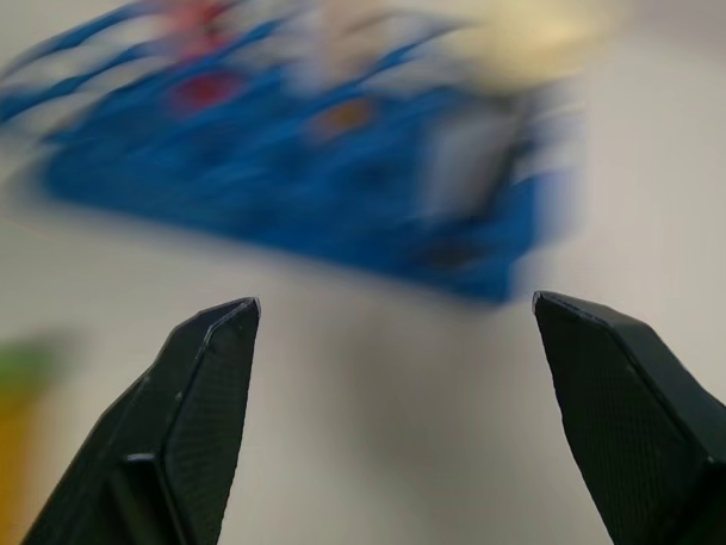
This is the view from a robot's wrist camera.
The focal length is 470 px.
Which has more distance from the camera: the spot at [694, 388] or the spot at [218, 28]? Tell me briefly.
The spot at [218, 28], by depth.

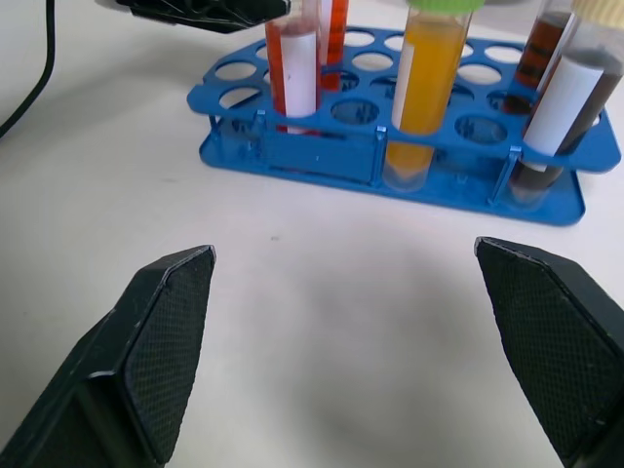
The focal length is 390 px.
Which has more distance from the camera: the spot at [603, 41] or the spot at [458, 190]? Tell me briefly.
The spot at [458, 190], by depth.

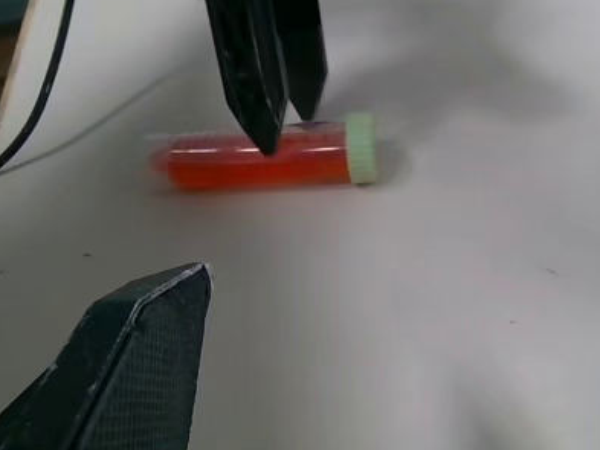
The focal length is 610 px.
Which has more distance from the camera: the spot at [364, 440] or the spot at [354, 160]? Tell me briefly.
The spot at [354, 160], by depth.

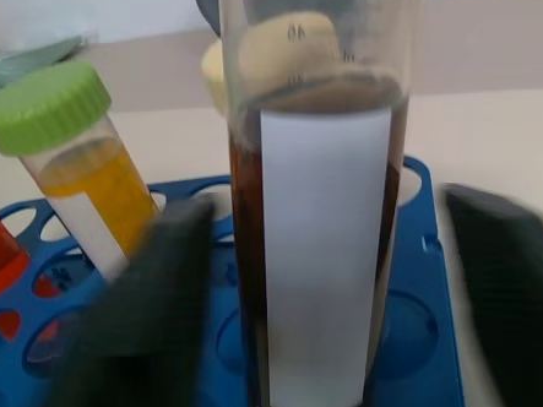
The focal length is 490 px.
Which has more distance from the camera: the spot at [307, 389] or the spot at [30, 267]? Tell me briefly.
The spot at [30, 267], by depth.

